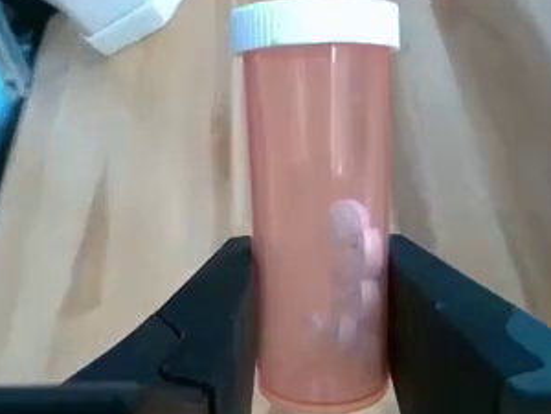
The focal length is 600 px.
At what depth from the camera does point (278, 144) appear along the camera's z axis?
0.299ft

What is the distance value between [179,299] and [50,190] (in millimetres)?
387

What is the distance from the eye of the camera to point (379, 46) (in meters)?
0.089

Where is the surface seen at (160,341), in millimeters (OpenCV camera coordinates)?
(-13, 15, 69)

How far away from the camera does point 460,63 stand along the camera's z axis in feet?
0.948

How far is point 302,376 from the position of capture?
94 mm

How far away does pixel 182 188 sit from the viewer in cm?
35.8

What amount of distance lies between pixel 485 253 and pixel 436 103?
0.268 feet

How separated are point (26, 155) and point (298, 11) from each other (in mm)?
448

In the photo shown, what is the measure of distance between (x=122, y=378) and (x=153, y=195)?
0.315 metres

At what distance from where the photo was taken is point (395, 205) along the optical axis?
273 millimetres

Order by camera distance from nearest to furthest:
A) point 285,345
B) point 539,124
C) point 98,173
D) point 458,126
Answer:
1. point 285,345
2. point 539,124
3. point 458,126
4. point 98,173

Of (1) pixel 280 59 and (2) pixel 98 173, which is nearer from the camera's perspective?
(1) pixel 280 59

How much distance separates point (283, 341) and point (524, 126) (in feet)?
0.658

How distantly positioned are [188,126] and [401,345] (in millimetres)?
312

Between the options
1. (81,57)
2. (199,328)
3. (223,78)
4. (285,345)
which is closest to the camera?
(199,328)

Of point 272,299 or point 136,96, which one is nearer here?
point 272,299

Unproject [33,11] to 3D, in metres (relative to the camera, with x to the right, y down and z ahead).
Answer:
(-0.241, -0.194, 0.576)

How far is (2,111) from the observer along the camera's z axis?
0.548 m

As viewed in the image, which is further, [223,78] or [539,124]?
[223,78]

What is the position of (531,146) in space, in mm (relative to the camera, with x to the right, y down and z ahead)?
(107, -26, 250)

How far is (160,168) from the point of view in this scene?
37.9 cm

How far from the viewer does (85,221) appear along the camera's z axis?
0.396m
